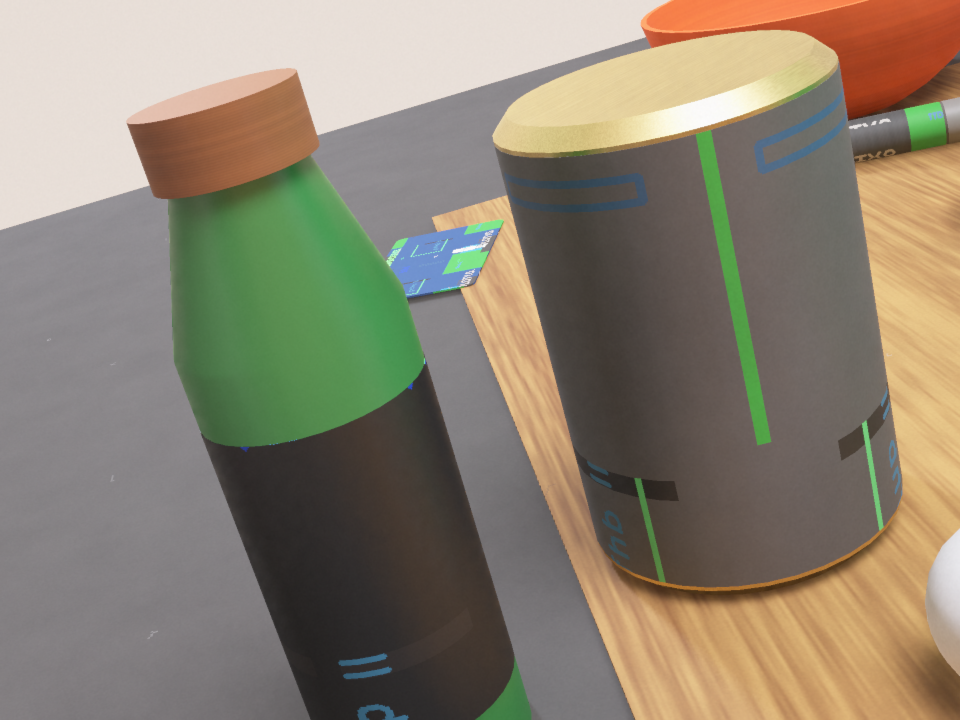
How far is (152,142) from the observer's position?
205mm

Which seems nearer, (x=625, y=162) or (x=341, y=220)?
(x=341, y=220)

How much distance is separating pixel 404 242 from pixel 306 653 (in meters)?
0.385

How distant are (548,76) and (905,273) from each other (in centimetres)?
53.4

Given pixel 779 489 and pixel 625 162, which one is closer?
pixel 625 162

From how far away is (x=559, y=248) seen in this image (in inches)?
10.17

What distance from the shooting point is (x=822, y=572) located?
0.277 metres

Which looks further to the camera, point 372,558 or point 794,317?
point 794,317

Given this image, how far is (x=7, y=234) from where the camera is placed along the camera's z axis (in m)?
0.899

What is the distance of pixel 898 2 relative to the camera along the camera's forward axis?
0.539 meters

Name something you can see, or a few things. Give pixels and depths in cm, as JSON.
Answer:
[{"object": "can", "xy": [709, 307], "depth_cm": 24.9}]

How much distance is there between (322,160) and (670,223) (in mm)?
632

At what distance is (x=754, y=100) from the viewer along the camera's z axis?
238mm

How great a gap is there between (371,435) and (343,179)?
57.7 cm

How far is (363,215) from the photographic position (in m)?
0.684

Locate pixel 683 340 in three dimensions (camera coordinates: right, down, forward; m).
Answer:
(0.041, -0.004, 0.253)

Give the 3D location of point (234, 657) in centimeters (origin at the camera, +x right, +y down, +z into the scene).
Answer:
(-6.1, 7.4, 31.4)

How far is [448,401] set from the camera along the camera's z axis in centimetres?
42.5
